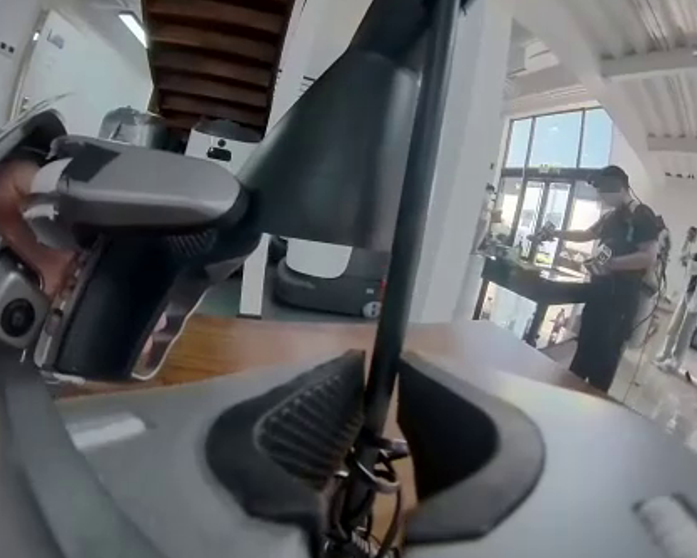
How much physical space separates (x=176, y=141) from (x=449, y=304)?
2630 millimetres

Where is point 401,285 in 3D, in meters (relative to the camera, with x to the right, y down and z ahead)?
(0.020, 0.003, 0.098)

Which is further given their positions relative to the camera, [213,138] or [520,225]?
[520,225]

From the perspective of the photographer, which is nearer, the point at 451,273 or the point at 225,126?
the point at 451,273

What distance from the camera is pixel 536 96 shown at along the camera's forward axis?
456.0 centimetres

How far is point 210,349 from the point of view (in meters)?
0.497

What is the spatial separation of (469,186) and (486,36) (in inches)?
33.01

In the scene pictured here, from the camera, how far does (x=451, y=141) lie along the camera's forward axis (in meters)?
1.059

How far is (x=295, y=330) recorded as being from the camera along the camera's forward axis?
61.4 centimetres

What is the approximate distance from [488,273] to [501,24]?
60.77 inches

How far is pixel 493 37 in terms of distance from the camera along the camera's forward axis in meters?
0.810

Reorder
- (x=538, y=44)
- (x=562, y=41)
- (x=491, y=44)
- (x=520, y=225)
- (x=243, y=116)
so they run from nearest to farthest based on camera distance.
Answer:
(x=491, y=44) < (x=562, y=41) < (x=243, y=116) < (x=538, y=44) < (x=520, y=225)

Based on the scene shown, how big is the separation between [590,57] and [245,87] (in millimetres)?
3357

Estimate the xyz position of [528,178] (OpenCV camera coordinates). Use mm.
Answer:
(5362, -2834, 5994)

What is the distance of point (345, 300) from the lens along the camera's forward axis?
167.3cm

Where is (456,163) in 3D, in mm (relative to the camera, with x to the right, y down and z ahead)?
(506, -535, 1035)

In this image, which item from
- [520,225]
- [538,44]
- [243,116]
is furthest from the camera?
[520,225]

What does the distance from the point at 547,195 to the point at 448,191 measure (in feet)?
22.698

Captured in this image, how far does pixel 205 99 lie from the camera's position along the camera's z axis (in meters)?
2.114

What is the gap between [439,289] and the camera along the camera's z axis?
1234mm

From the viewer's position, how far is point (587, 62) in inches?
43.50

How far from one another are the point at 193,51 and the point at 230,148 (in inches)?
51.55

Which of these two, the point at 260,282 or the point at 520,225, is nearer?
the point at 260,282
